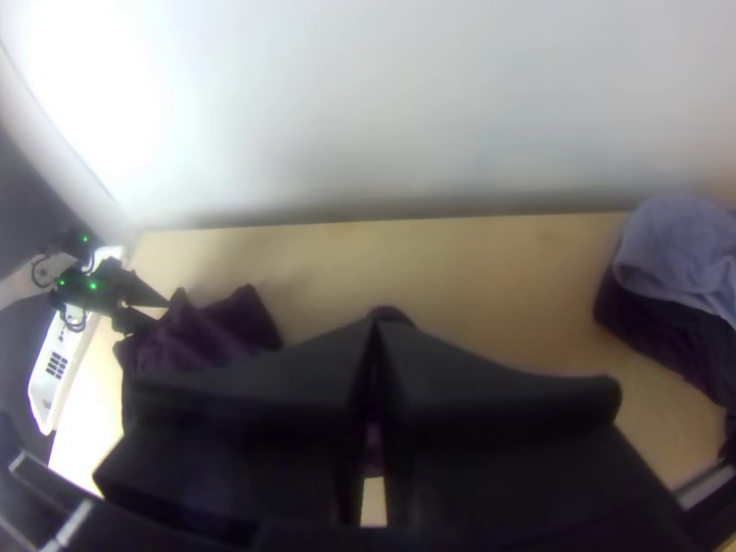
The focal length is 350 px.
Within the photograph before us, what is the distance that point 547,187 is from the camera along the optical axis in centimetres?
49.9

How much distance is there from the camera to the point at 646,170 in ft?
1.33

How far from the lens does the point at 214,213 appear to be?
83.7cm

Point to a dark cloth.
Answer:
[678,347]

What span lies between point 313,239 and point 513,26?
423mm

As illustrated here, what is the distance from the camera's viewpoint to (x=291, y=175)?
25.35 inches

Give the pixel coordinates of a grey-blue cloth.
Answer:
(716,255)

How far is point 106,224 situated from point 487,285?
1.51 m

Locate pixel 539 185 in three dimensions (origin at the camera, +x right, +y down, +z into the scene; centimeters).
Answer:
(27.4, -13.9, 50.1)

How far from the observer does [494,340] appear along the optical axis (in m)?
0.37

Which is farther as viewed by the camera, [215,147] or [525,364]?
[215,147]

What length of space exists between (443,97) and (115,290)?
1.863 feet

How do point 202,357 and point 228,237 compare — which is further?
point 228,237

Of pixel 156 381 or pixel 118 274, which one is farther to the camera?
pixel 118 274

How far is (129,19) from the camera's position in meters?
0.39

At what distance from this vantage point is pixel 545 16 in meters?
0.29

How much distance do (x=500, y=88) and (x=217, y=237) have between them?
562mm

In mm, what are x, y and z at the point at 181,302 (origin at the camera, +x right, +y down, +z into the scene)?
(-321, 52, 546)

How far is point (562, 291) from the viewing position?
0.36m
